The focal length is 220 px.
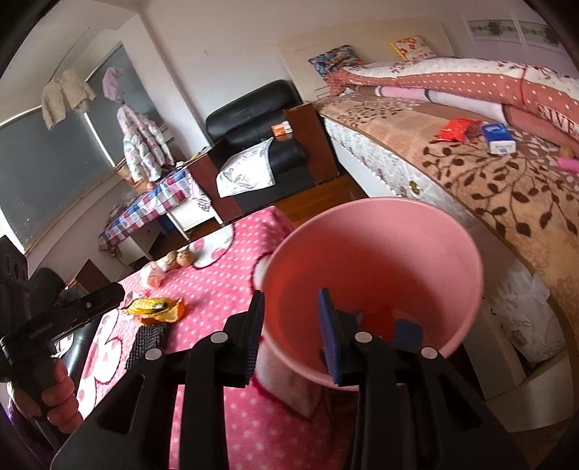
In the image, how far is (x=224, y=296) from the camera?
0.30 meters

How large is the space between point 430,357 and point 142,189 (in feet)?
7.21

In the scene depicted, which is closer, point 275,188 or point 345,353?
point 345,353

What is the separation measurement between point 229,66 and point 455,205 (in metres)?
2.06

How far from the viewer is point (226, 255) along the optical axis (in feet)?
1.23

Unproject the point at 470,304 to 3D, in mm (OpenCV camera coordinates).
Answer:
(140, 52, 125)

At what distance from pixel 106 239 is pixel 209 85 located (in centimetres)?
174.9

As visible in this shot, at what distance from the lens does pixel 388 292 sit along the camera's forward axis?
32.6 cm

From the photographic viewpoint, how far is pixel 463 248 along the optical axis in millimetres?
170

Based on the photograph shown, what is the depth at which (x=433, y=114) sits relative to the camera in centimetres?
43.9

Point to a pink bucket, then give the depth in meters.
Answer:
[380, 231], 0.279 meters

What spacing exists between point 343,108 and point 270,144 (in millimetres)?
625

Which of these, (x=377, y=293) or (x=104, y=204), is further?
(x=104, y=204)

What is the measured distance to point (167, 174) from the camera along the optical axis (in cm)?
159.9

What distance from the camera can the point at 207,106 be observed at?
5.594ft

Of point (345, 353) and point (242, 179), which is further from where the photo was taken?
point (242, 179)

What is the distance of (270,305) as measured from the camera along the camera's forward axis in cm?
22.3

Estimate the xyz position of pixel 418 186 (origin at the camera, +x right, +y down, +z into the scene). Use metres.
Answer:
(0.297, -0.121, 0.447)
